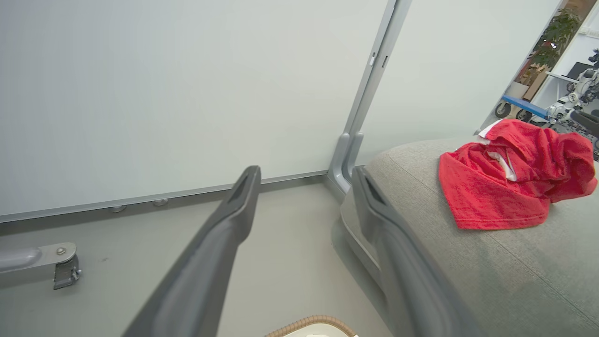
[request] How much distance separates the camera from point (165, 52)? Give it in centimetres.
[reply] Roughly 39.6 centimetres.
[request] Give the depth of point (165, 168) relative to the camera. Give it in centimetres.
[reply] Roughly 52.4 centimetres.
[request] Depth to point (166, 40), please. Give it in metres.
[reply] Roughly 0.387 metres.
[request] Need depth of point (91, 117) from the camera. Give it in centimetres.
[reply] Roughly 39.6 centimetres.
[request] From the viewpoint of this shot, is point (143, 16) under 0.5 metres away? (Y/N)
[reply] Y.
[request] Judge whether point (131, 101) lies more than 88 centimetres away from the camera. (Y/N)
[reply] N.
